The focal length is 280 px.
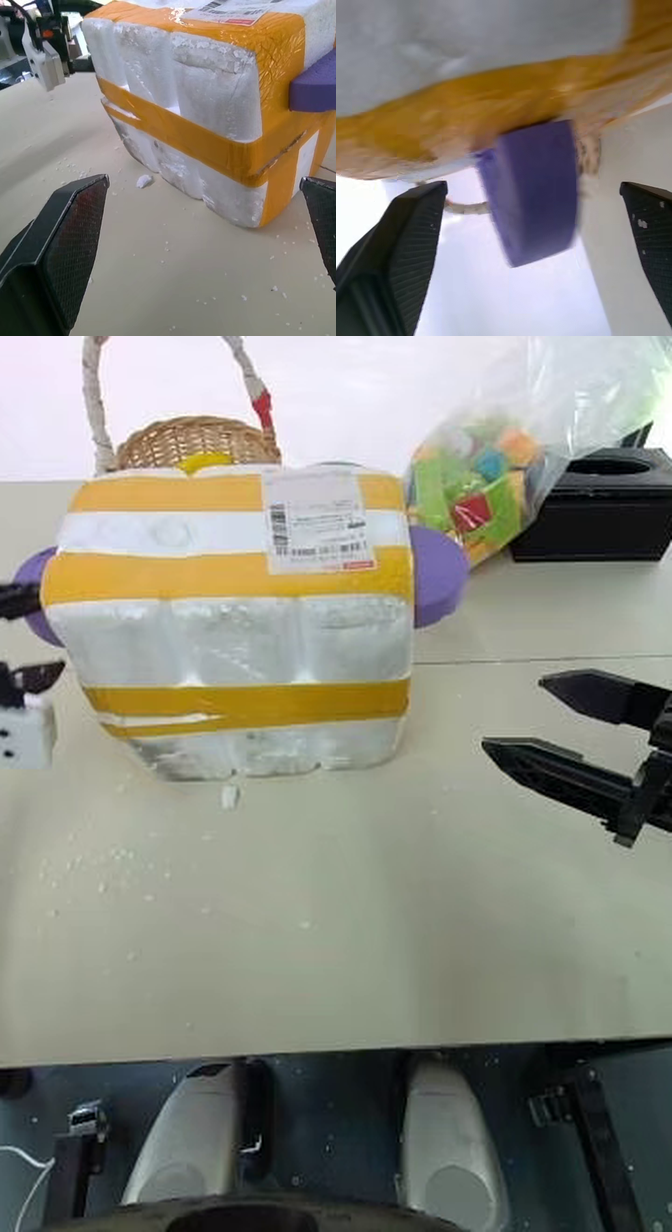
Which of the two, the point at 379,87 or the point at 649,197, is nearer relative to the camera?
the point at 379,87

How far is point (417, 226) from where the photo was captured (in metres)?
0.074

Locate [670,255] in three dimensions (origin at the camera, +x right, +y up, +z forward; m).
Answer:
(0.045, -0.024, 0.074)

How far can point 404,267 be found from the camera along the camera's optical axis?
66mm

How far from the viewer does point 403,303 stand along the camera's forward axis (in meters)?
0.066

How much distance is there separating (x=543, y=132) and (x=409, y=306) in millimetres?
56

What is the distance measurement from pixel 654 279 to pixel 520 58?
0.246ft

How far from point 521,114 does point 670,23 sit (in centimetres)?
3.6

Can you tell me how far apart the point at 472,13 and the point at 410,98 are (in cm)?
2.2

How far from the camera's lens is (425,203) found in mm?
80

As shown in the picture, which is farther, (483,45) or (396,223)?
(396,223)

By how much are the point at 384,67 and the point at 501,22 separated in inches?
0.84

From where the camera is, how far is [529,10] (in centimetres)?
4.9

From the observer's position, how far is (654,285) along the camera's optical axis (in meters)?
0.082

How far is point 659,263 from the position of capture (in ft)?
0.260

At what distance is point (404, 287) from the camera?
66mm

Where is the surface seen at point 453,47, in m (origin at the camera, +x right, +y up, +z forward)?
(-0.009, 0.021, 0.048)

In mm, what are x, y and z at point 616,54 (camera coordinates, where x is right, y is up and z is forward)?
(24, 24, 58)

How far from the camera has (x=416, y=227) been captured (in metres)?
0.073
